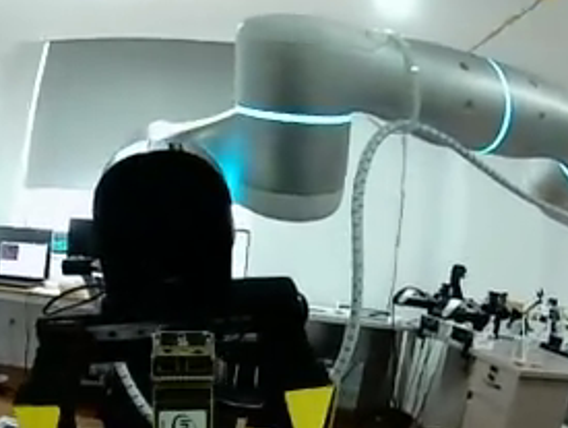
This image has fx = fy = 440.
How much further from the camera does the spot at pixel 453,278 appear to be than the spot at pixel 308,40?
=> 1.87 metres
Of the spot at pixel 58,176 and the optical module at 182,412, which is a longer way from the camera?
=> the spot at pixel 58,176
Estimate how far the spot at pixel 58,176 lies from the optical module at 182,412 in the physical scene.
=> 3.15 metres
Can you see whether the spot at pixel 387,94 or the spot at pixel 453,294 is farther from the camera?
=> the spot at pixel 453,294
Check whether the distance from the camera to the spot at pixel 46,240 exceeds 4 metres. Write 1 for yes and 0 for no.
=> 0
